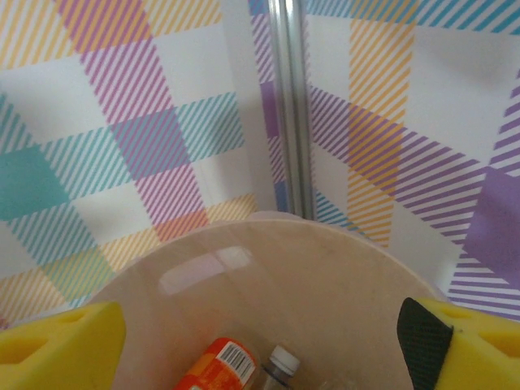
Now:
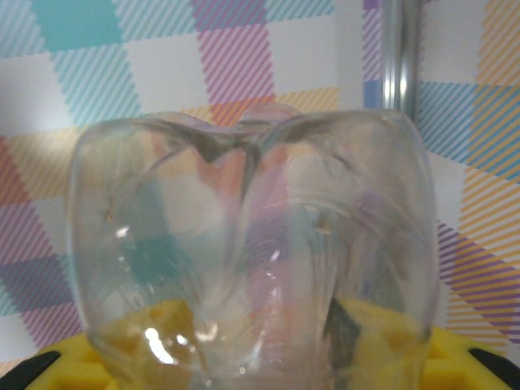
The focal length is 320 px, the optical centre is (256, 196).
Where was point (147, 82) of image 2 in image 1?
out of view
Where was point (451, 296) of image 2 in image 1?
[349, 174]
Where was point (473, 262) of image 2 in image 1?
[364, 130]
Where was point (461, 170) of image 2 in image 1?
[346, 25]
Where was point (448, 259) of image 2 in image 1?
[344, 136]
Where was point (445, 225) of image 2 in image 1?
[338, 98]
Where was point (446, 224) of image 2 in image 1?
[339, 97]
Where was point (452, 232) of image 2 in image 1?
[345, 104]
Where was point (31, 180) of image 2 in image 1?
out of view
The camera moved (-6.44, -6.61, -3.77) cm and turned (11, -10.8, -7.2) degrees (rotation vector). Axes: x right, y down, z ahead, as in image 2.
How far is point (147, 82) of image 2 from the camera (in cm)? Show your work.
Match in image 1: out of view, so can't triangulate
Depth: about 39.9 cm
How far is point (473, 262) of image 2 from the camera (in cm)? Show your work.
Match in image 1: (364, 130)
Lens distortion: small
Corrected for the turn = (364, 130) rotated by (-11, 10.8, 7.2) degrees = (438, 208)
Parallax in y = 208 - 262 = -54 px
Pixels from centre = 208 - 196 = 12 px
Depth = (focal length * move down - pixels from centre * move ahead) / parallax = (320 * (-6.61) - 12 * (-3.77)) / (-54) = (-2115.2 - (-45.24)) / (-54) = -2069.96 / (-54) = 38.3 cm
